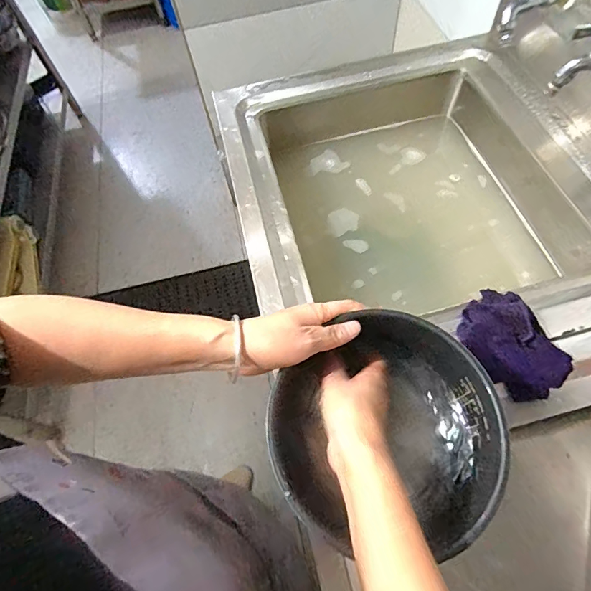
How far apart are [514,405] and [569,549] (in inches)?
10.06

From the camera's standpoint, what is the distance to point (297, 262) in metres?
0.58

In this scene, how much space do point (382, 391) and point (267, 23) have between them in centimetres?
124.6

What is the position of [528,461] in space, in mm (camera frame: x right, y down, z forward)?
(344, 241, 643)

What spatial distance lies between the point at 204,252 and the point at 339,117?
109.1 cm

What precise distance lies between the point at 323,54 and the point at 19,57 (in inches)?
58.70

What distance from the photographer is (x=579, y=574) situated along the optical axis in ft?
1.91

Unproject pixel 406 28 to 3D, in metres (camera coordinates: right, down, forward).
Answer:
(0.355, -0.854, 1.216)

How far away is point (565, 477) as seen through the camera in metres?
0.62

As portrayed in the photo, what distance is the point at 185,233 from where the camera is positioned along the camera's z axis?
6.017 ft

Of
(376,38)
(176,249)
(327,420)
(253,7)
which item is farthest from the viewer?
(176,249)

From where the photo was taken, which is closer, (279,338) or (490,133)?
(279,338)

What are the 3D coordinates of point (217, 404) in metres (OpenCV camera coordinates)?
(-0.273, 0.374, 1.476)

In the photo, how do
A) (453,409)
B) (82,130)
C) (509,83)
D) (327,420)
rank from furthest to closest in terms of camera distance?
(82,130)
(509,83)
(453,409)
(327,420)

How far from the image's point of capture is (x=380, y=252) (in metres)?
0.71

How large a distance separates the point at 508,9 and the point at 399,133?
34.4 cm

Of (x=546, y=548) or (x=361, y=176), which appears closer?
(x=546, y=548)

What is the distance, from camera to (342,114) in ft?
2.66

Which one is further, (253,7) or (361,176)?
(253,7)

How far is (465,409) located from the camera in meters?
0.43

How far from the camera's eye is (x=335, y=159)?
2.636ft

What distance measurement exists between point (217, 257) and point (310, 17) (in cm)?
97.7

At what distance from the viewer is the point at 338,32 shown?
1.32 metres
